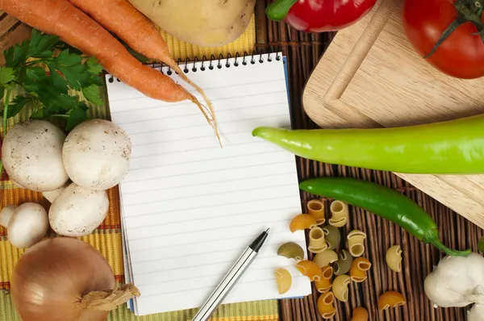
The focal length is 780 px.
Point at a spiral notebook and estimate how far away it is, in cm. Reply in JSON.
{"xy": [208, 186], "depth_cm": 46.9}
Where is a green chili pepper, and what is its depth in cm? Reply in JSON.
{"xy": [381, 206], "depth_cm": 45.9}
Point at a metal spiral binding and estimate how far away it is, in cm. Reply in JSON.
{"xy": [211, 62], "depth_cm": 46.6}
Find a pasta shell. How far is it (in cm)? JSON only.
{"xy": [302, 223], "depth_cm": 46.0}
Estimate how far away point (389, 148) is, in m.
0.433
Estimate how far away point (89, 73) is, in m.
0.437
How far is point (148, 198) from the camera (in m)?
0.468
